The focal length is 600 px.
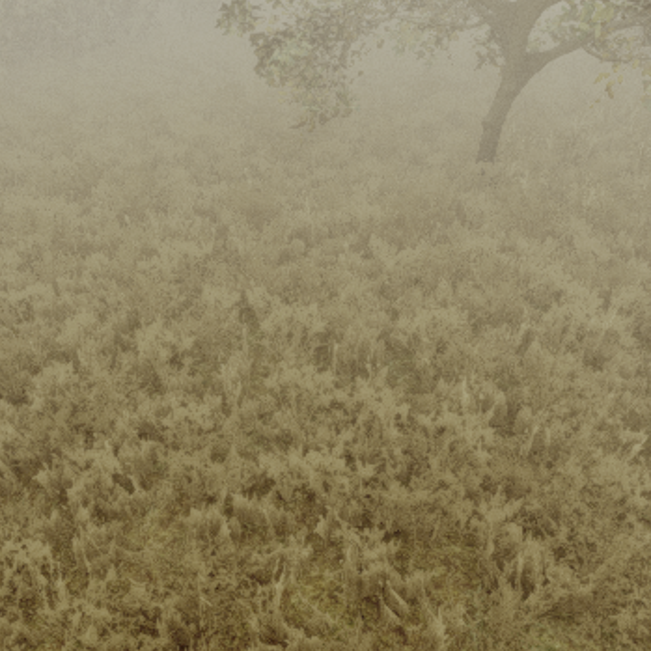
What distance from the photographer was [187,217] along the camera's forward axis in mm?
8463

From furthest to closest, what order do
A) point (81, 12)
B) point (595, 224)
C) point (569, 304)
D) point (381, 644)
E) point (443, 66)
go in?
point (81, 12) → point (443, 66) → point (595, 224) → point (569, 304) → point (381, 644)

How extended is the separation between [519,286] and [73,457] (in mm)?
5282

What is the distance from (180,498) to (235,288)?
9.33 feet

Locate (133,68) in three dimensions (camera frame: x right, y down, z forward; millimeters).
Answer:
(-5239, -6879, 15907)

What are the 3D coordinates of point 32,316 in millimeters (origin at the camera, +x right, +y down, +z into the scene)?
(-3475, -107, 6689)

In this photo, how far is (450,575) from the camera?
161 inches

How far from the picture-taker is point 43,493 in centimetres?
450

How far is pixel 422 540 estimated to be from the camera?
4.47 meters

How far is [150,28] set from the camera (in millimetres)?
20289

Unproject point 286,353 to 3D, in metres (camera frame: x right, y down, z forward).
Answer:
(-0.40, 0.27, 5.55)

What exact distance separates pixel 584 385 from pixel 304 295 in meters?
2.86

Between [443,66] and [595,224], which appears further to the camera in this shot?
[443,66]

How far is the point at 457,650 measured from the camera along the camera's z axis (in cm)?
380

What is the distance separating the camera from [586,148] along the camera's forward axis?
9.94m

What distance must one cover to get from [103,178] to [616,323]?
23.9ft

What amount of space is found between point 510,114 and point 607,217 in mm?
4283

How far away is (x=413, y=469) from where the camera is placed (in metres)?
4.93

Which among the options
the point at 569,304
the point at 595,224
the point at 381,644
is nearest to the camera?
the point at 381,644

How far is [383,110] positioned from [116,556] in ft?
34.5

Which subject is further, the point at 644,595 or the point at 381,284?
the point at 381,284

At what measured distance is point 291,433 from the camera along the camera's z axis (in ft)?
15.8

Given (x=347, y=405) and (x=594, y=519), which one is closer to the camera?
(x=594, y=519)
